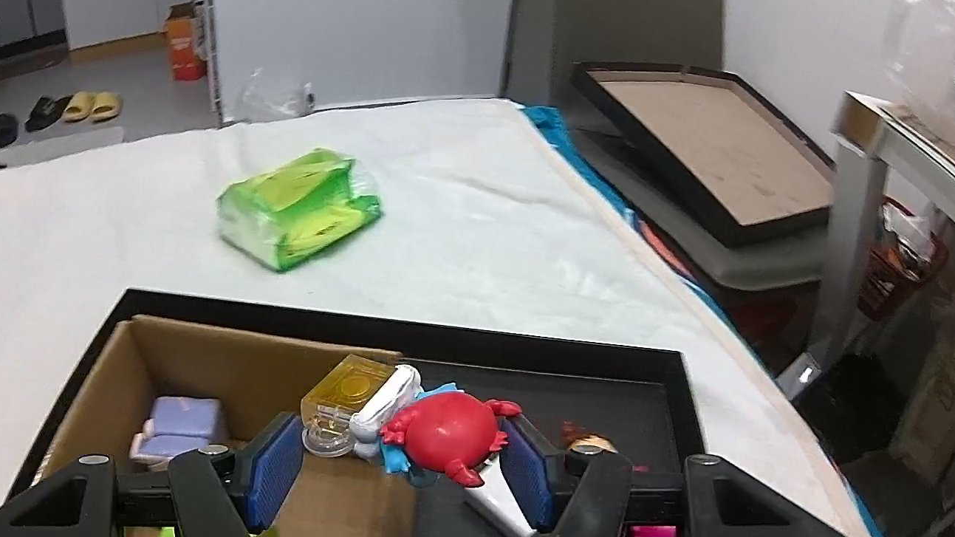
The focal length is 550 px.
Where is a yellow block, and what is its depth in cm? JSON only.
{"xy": [346, 388], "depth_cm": 13.8}
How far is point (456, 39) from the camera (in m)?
1.59
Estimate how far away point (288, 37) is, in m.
1.43
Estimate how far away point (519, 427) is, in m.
0.12
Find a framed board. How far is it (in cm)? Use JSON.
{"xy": [704, 128], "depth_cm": 70.3}
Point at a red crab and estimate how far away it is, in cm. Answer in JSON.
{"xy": [446, 432], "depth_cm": 12.3}
